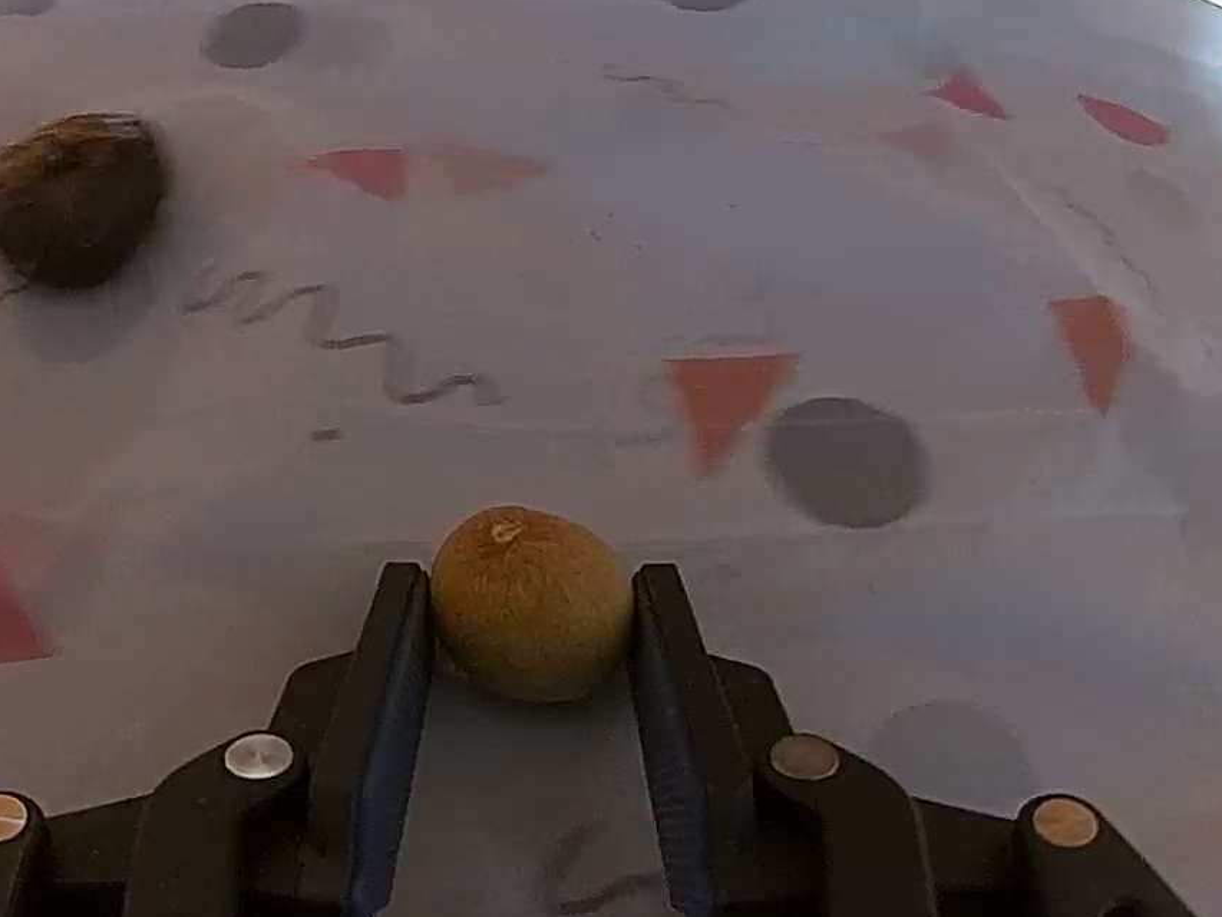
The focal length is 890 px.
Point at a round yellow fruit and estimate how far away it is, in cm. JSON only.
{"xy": [534, 604], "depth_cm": 10.9}
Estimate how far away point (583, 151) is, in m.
0.21
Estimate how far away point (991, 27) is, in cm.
24.6
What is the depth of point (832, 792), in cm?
6.9
